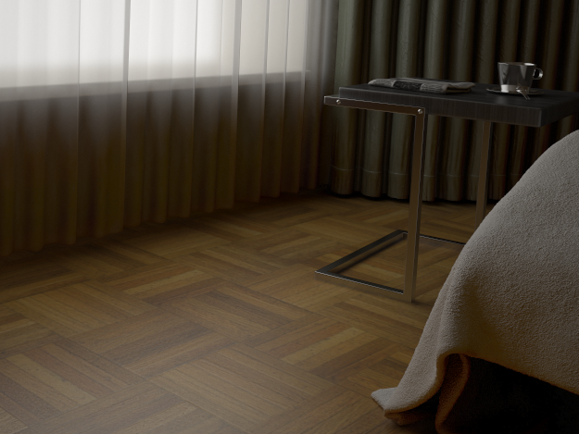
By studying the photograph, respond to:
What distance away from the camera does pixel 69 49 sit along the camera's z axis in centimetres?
214

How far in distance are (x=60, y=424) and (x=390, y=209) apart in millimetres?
1798

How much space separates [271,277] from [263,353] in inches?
19.0

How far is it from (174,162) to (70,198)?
16.8 inches

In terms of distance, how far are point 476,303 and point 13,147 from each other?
4.24 ft

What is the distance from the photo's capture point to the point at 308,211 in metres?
2.93

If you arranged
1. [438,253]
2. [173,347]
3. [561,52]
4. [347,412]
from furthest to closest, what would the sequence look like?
[561,52] > [438,253] > [173,347] > [347,412]

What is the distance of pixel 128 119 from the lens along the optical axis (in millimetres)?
2401

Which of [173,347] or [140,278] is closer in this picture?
[173,347]

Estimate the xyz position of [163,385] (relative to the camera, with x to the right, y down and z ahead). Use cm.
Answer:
(-24, 32, 160)

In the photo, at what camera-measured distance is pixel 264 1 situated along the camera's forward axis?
2.68 meters

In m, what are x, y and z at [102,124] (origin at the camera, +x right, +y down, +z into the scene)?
(-0.53, -0.26, 2.27)

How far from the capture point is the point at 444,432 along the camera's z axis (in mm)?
1479

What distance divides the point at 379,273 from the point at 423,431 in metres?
0.84

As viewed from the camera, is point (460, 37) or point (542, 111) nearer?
point (542, 111)

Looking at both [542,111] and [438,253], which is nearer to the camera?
[542,111]

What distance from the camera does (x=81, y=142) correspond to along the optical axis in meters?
2.29

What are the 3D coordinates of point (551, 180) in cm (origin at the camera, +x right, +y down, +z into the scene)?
(46, -7, 147)

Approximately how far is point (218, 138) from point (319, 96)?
52cm

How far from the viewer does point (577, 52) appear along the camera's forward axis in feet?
10.2

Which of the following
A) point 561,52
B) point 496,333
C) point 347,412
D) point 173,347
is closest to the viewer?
point 496,333

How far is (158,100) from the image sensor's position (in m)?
2.44

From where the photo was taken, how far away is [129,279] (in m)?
2.14
